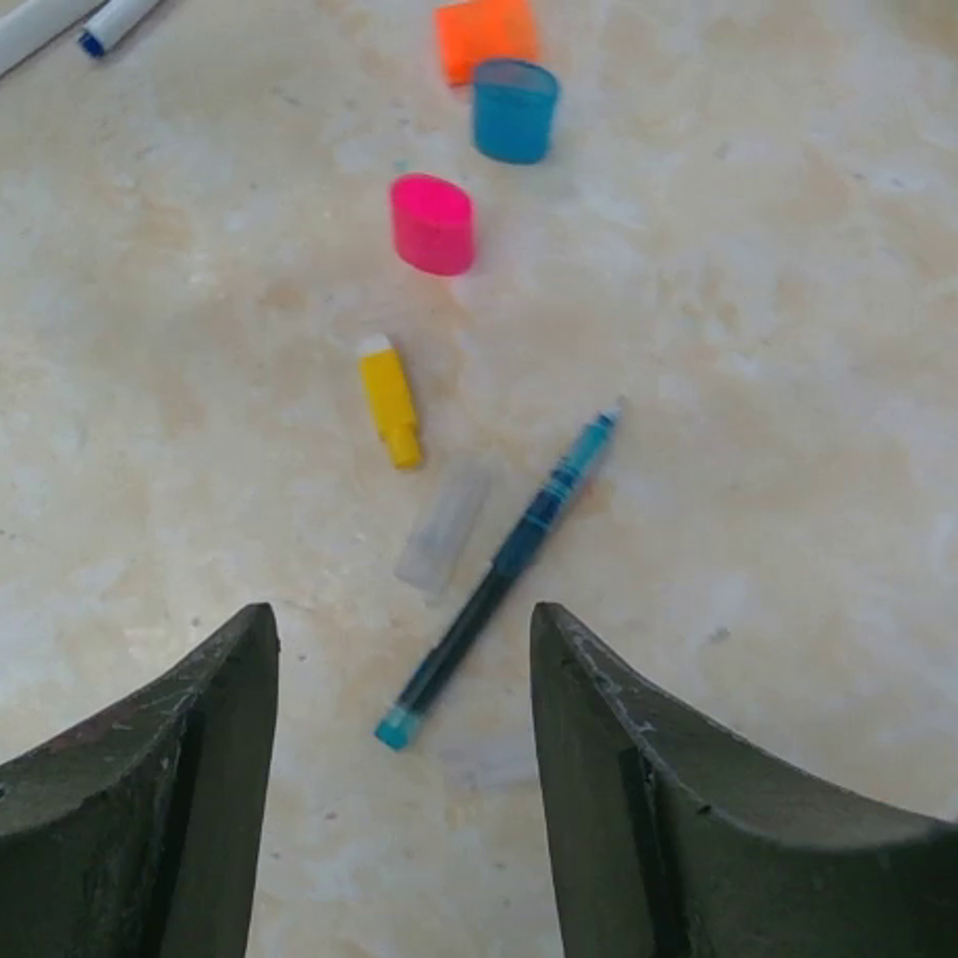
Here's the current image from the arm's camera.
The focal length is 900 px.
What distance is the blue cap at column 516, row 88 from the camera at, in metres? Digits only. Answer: 0.266
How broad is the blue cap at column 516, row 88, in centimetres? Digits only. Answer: 2.4
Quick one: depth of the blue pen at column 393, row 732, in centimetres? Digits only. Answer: 25.1
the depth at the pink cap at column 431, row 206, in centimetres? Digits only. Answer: 25.9
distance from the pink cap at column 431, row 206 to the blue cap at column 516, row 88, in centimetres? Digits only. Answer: 4.6
